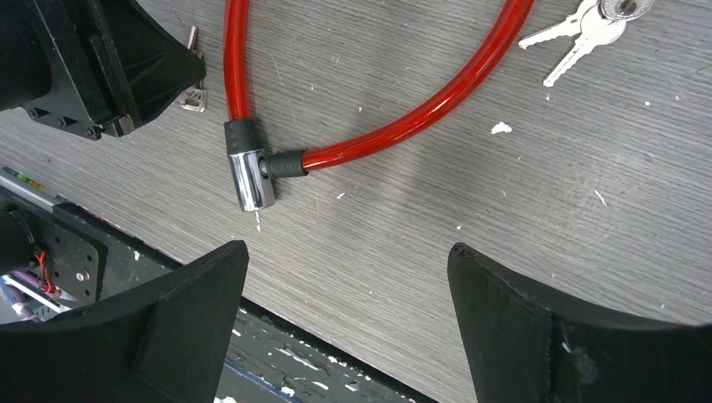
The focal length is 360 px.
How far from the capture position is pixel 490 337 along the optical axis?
0.343 feet

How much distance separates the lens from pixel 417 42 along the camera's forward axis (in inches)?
8.03

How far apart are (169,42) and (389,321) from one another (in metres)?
0.23

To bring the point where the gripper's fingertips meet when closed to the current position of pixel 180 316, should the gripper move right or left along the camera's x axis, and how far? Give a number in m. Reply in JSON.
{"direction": "left", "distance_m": 0.041}

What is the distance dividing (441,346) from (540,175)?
0.428 ft

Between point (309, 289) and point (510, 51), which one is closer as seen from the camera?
point (510, 51)

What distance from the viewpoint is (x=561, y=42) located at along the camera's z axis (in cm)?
18.2

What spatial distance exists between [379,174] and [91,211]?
27.4 centimetres

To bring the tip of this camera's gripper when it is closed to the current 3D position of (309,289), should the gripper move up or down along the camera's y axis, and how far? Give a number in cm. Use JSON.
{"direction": "down", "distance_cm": 4.4}

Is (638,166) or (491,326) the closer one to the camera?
(491,326)

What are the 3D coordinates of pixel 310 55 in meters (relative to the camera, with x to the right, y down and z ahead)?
(-0.026, -0.094, 0.225)

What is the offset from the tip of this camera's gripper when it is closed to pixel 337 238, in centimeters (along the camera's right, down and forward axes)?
(-0.7, 0.5, 10.4)

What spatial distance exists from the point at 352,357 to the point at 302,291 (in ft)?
0.21

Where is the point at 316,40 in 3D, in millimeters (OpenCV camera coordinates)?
(-22, -101, 222)

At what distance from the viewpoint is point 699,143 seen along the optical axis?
6.90 inches

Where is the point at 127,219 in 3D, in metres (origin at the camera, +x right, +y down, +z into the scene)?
(-0.196, 0.012, 0.315)

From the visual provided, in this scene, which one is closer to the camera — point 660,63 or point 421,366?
point 660,63

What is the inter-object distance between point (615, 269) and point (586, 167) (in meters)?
0.06

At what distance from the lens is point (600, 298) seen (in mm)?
208

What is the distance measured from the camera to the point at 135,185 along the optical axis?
0.30m

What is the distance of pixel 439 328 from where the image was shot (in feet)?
0.81

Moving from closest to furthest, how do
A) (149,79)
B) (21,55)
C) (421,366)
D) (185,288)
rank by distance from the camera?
(185,288), (21,55), (149,79), (421,366)

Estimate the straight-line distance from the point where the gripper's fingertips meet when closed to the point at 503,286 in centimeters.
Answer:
6.9

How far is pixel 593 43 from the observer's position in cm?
17.7

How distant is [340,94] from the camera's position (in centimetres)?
22.6

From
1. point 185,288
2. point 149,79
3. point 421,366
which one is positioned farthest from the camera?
point 421,366

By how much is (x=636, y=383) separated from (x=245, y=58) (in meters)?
0.25
